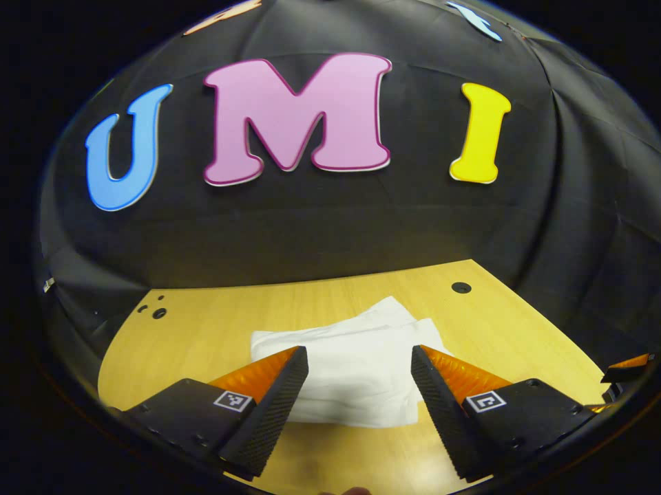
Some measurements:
<question>Pixel column 386, row 207 and pixel column 449, row 288: which one is nearer to the camera?</question>
<answer>pixel column 386, row 207</answer>
<question>Does this frame include the wooden table? (Y/N)</question>
<answer>Y</answer>
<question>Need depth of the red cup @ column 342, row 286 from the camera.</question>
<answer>not in the image</answer>
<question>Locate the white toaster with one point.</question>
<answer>white toaster not found</answer>
